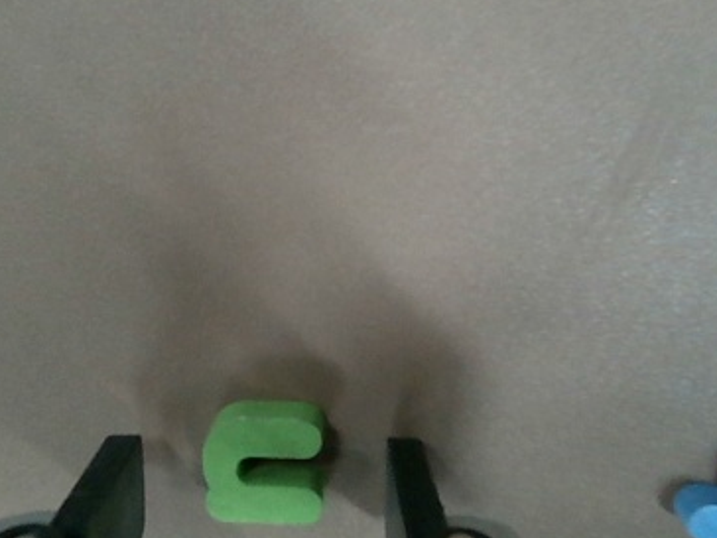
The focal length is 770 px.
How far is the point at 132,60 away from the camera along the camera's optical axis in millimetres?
139

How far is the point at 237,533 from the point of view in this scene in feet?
0.537

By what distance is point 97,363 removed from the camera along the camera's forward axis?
0.155m

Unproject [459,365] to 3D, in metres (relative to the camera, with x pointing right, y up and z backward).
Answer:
(0.020, -0.019, -0.153)

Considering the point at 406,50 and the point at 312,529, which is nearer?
the point at 406,50

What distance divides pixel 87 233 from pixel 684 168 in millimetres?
114

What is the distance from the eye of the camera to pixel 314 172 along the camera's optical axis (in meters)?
0.144

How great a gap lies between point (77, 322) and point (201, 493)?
4.4 cm

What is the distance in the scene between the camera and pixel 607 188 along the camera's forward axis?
14.3 centimetres

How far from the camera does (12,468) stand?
162 millimetres

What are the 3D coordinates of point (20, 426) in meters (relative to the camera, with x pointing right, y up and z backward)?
(-0.072, -0.033, -0.159)

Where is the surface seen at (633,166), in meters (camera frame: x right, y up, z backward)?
(0.050, 0.019, -0.142)

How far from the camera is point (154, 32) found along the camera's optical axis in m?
0.138

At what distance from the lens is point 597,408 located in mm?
154

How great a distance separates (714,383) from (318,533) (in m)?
0.084

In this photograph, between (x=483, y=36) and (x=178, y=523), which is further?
(x=178, y=523)

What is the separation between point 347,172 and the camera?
144mm

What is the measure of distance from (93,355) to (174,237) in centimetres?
3.1

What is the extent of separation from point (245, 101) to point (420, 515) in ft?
0.261

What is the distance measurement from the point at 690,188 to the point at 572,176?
0.022m

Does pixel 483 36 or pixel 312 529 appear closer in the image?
pixel 483 36
